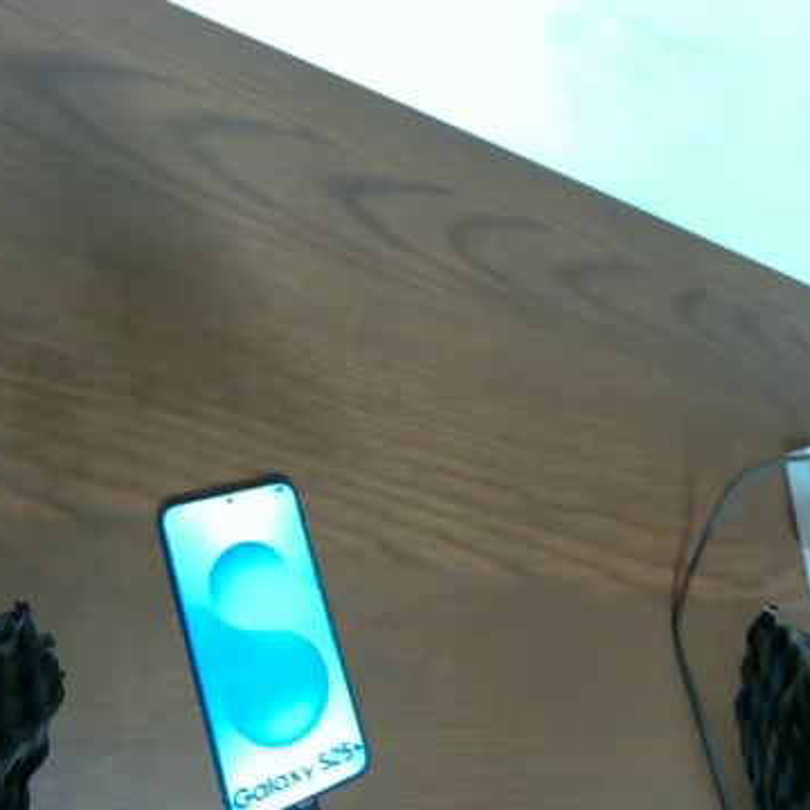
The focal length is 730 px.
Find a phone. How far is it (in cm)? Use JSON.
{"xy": [268, 667], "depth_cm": 36.7}
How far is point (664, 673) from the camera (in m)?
0.504
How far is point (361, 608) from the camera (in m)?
0.411
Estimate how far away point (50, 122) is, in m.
0.416
